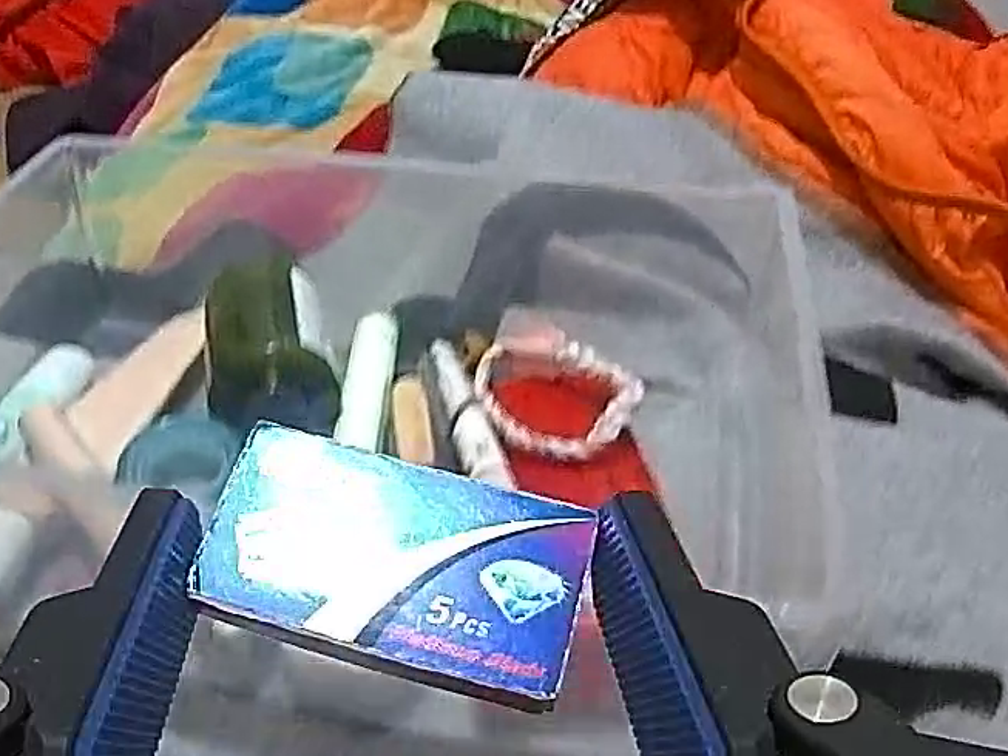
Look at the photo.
Operator: relative to the camera, is the small blue carton at (392, 570) farther or closer than the green bottle?
Robot: closer
Operator: Would the green bottle have to shift to the right or to the left to be centred horizontally in the shot?
Robot: right
Operator: To drag the green bottle across to the small blue carton at (392, 570), does it go up or down in the image?
Robot: down
